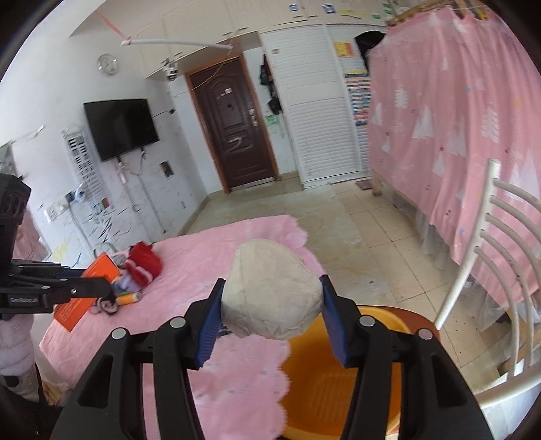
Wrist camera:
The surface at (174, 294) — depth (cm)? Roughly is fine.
I'd estimate 28 cm.

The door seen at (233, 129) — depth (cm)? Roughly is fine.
I'd estimate 273 cm.

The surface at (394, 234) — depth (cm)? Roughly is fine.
I'd estimate 135 cm.

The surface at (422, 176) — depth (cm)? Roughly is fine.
I'd estimate 103 cm.

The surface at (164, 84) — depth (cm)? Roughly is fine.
I'd estimate 208 cm.

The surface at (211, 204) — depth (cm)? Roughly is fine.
I'd estimate 294 cm.

